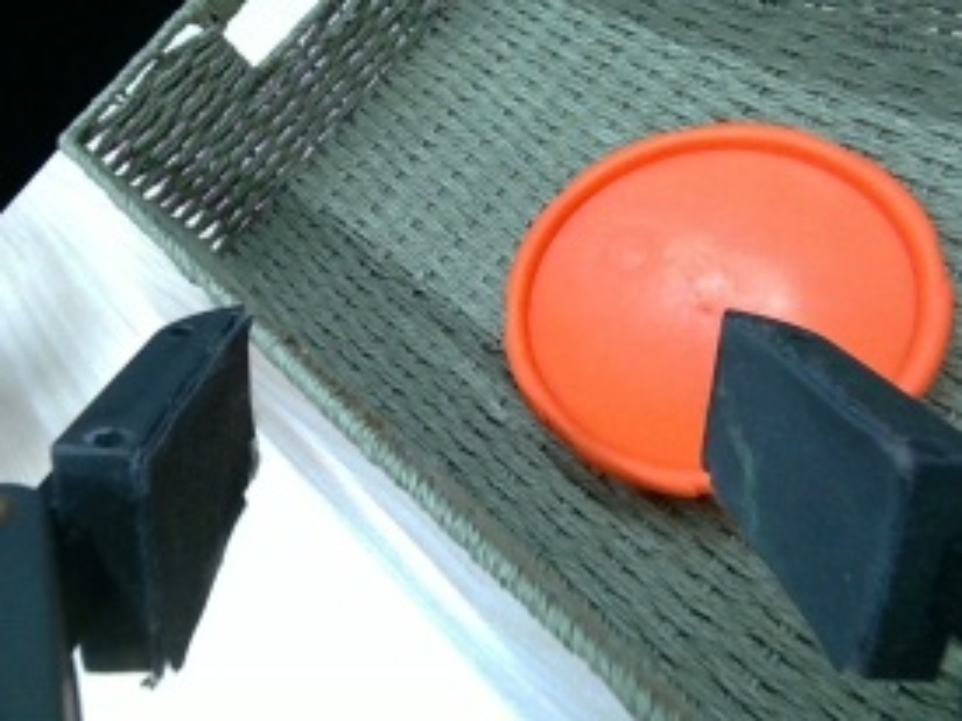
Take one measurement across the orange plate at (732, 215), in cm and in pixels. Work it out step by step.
Physical size ≈ 14.7 cm
Edge pixels: (519, 388), (916, 202)
Size in the image = √((916 - 519)² + (388 - 202)²) = 438 px
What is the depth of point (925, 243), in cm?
24.7
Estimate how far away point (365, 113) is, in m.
0.424
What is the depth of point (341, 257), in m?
0.386
